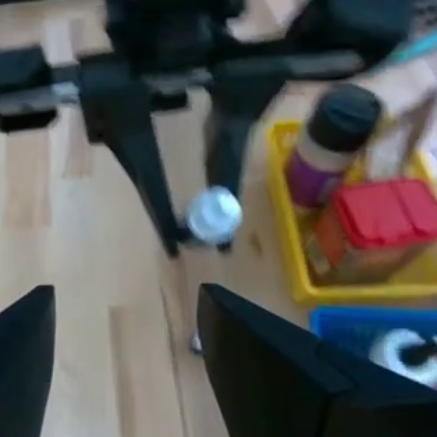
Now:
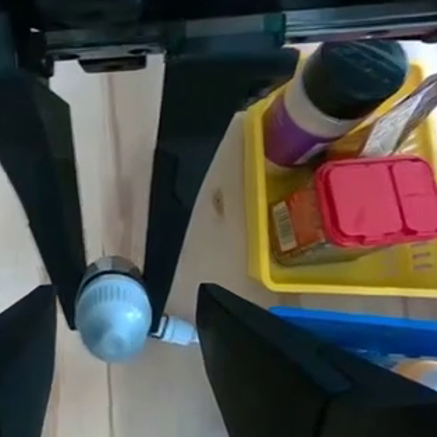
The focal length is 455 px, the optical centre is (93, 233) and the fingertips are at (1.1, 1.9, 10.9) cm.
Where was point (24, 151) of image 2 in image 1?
[138, 136]
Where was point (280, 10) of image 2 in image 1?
[277, 54]
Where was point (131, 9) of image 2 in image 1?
[204, 46]
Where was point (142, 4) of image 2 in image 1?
[210, 42]
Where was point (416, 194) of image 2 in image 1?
[419, 203]
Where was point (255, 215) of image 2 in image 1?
[289, 247]
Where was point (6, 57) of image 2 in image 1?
[130, 81]
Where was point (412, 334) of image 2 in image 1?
out of view
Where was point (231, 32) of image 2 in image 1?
[252, 67]
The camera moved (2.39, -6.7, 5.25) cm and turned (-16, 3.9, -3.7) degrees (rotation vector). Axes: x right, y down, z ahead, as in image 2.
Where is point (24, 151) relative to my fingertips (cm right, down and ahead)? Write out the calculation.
In image 1: (138, 136)
Lens distortion: small
Corrected for the turn = (138, 136) rotated by (16, -3.9, 3.7) degrees = (121, -6)
Disparity in y = -6 − 151 = -157 px
Pixels from centre = -6 − 233 = -239 px
Depth = (focal length × move down − pixels from centre × move ahead) ÷ disparity = (455 × (-6.7) − (-239) × 5.25) ÷ (-157) = (-3048.5 − (-1254.75)) ÷ (-157) = -1793.75 ÷ (-157) = 11.4 cm
Right of the camera = (x − centre x) × depth ÷ focal length = (24 − 93) × 11.4 ÷ 455 = -1.7 cm
Down from the camera = (y − centre y) × depth ÷ focal length = (151 − 233) × 11.4 ÷ 455 = -2.1 cm
Offset = (right, down, depth) − fingertips = (-1.7, -2.1, 11.4) − (1.1, 1.9, 10.9) = (-2.8, -4.0, 0.5) cm
Between the fingers? no
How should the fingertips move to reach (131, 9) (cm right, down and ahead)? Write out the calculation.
In image 1: (204, 46)
Lens distortion: small
Corrected for the turn = (204, 46) rotated by (16, -3.9, 3.7) degrees = (206, -113)
Disparity in y = -113 − 9 = -122 px
Pixels from centre = -113 − 233 = -346 px
Depth = (focal length × move down − pixels from centre × move ahead) ÷ disparity = (455 × (-6.7) − (-346) × 5.25) ÷ (-122) = (-3048.5 − (-1816.5)) ÷ (-122) = -1232 ÷ (-122) = 10.1 cm
Right of the camera = (x − centre x) × depth ÷ focal length = (131 − 93) × 10.1 ÷ 455 = 0.8 cm
Down from the camera = (y − centre y) × depth ÷ focal length = (9 − 233) × 10.1 ÷ 455 = -5.0 cm
Offset = (right, down, depth) − fingertips = (0.8, -5.0, 10.1) − (1.1, 1.9, 10.9) = (-0.3, -6.9, -0.8) cm
Between the fingers? no
